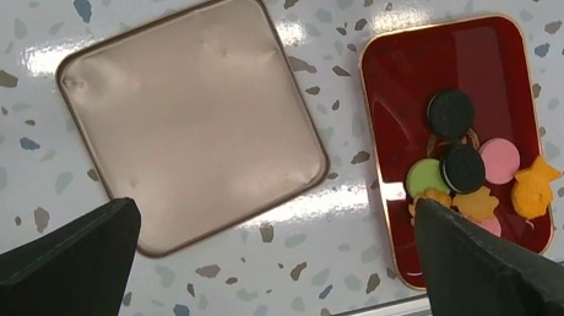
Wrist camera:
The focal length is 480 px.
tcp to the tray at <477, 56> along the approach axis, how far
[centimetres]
27.7 cm
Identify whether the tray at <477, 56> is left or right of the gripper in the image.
right
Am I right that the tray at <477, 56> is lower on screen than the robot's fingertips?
no
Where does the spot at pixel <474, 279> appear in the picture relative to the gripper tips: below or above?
below
